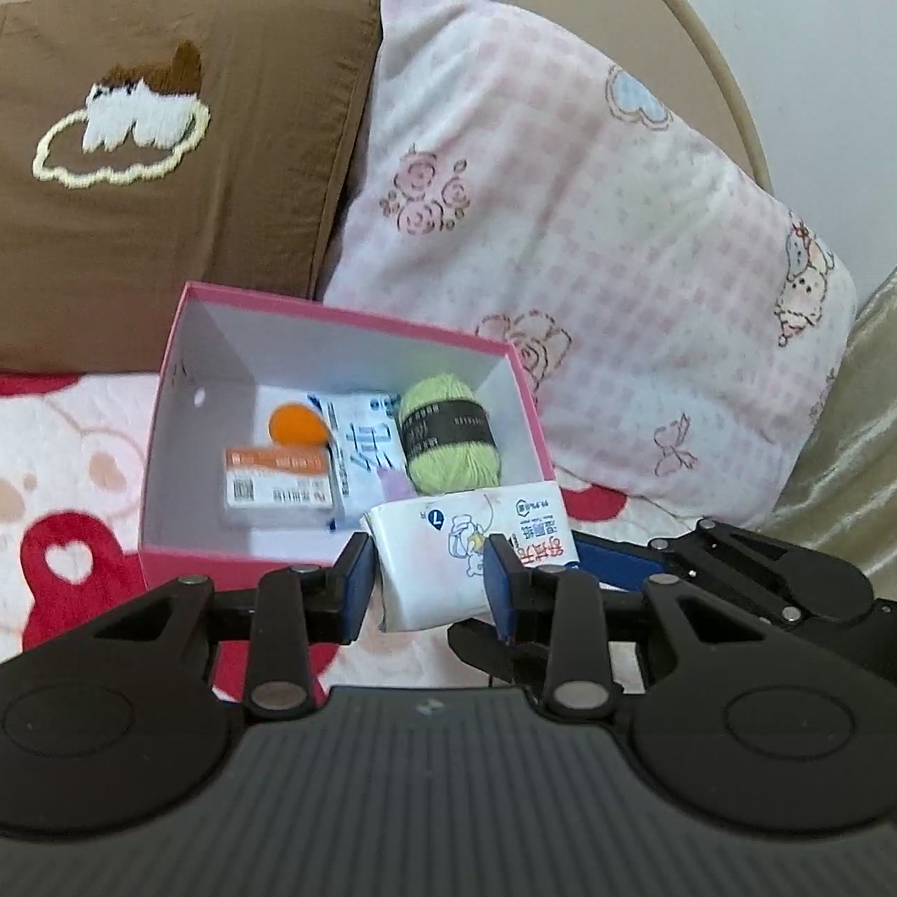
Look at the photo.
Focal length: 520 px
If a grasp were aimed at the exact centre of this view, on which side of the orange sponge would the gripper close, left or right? right
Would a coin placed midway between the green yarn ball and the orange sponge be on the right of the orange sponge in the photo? yes
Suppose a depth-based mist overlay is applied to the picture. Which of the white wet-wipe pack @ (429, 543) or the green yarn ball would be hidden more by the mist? the green yarn ball
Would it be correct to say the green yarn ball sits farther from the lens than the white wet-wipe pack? yes
